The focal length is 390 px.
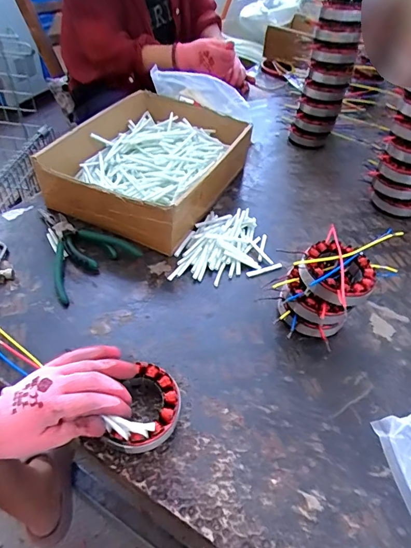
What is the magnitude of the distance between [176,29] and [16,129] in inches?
27.52

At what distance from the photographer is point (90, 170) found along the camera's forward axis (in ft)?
2.178

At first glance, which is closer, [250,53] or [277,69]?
[277,69]

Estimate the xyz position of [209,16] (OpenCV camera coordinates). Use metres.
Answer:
(0.010, -0.689, 1.042)

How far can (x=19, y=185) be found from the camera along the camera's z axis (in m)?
1.173

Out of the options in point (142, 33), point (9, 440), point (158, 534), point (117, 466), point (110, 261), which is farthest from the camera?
point (142, 33)

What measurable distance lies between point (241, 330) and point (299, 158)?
1.543 ft

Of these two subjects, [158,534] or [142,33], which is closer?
[158,534]

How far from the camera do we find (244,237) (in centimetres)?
60.1

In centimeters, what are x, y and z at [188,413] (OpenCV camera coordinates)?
(-1.8, 15.0, 41.9)

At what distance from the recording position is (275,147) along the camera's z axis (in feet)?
2.745

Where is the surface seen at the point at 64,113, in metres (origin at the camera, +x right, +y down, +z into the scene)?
(-0.458, -0.522, 1.263)

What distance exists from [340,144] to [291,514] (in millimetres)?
730

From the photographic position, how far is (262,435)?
0.408 metres

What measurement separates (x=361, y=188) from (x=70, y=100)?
901 millimetres

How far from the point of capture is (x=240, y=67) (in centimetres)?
93.1

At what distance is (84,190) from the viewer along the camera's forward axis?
0.555m

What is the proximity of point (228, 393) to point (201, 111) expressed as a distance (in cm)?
54.3

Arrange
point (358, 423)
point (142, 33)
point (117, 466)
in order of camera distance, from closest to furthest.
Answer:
point (117, 466) < point (358, 423) < point (142, 33)

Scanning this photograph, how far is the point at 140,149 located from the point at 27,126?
0.876m

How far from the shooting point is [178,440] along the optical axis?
0.396m

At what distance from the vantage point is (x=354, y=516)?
35.9cm
